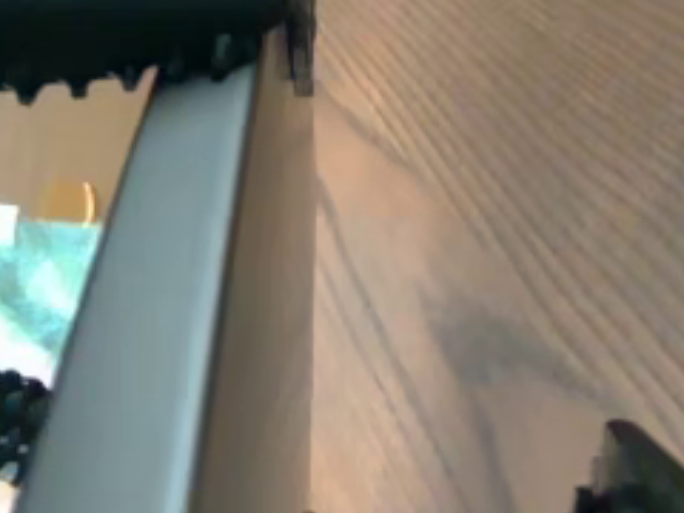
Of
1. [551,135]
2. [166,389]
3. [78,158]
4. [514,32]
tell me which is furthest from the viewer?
[78,158]

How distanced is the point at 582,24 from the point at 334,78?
0.19 meters

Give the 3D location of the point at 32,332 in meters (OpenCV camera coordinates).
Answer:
(-0.262, 0.063, 0.800)

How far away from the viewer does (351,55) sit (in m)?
0.43

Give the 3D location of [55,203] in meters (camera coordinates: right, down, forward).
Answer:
(-0.243, -0.046, 0.790)

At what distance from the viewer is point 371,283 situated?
1.305 feet

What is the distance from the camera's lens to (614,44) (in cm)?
26.2

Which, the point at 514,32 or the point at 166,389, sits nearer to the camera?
the point at 166,389

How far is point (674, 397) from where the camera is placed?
237 mm

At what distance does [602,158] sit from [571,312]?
4.6 cm

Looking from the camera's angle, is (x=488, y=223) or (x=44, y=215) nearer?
(x=488, y=223)

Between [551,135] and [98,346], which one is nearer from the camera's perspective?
[98,346]

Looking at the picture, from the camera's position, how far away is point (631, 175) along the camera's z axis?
0.25 m

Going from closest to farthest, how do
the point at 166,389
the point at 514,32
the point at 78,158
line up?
1. the point at 166,389
2. the point at 514,32
3. the point at 78,158

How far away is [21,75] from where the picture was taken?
69mm

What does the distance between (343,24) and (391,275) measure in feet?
0.44

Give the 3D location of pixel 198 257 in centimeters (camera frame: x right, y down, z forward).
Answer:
(-1.0, 0.0, 6.2)

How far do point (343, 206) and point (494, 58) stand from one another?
5.05 inches

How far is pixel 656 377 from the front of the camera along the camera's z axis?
24.2 centimetres

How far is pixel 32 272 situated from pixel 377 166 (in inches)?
19.26

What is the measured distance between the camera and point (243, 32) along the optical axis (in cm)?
7.3

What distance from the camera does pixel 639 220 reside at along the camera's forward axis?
9.87 inches
